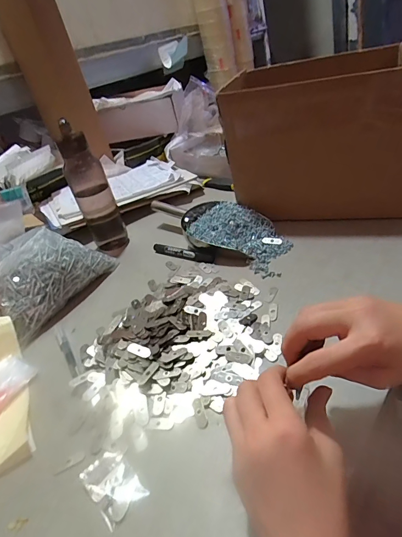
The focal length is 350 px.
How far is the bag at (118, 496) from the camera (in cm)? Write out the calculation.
Edge pixels: (86, 468), (123, 519)
True span ≈ 5.9 cm
Apparent span = √((123 − 86)² + (519 − 468)²) = 63 px
Depth = focal length × true span ÷ apparent span = 350 × 5.9 ÷ 63 = 32.8 cm
